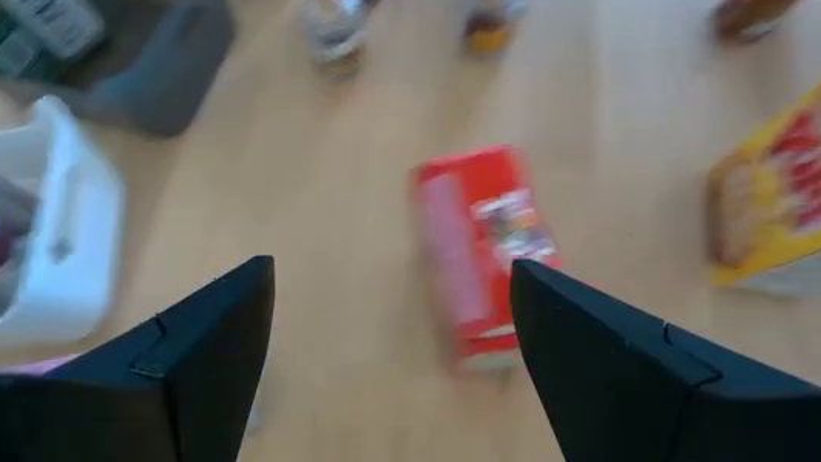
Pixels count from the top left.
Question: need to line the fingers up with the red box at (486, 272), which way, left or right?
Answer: right

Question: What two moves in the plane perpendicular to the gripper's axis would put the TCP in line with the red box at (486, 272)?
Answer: 38 millimeters right / 28 millimeters down

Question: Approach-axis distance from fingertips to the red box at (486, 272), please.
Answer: approximately 53 millimeters

